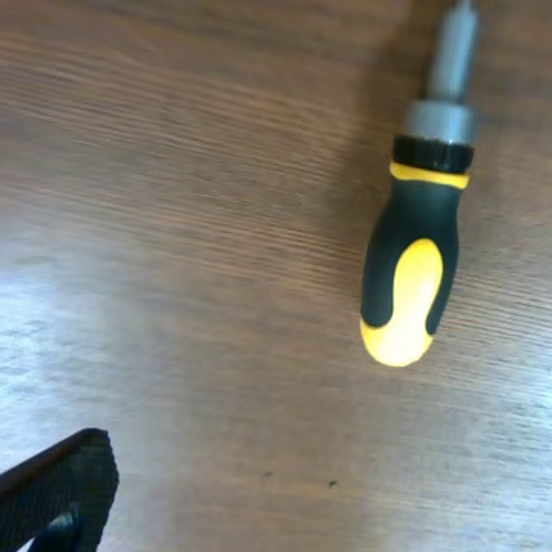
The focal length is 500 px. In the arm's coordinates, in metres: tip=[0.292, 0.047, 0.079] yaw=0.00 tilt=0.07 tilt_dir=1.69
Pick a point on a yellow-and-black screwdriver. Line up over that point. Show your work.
Yellow-and-black screwdriver: at (410, 259)
Spot straight below the gripper: (352, 274)
Gap right in the image ≈ 0.017 m
Gap up in the image ≈ 0.017 m
Image right, in the arm's axes = (cos(yaw), sin(yaw)) = (cos(0.00), sin(0.00)) = (1.000, 0.000)
Image up, in the arm's axes = (-sin(yaw), cos(yaw)) = (0.000, 1.000)
Move = gap right × image right + gap up × image up = 0.017 × (1.000, 0.000) + 0.017 × (0.000, 1.000) = (0.017, 0.017) m
New position = tip + move = (0.292, 0.047) + (0.017, 0.017) = (0.309, 0.064) m
Length of the move = √(0.017² + 0.017²) = 0.024 m
Lined up before the move (within 0.02 m)? 0.024 ≥ 0.02, so no
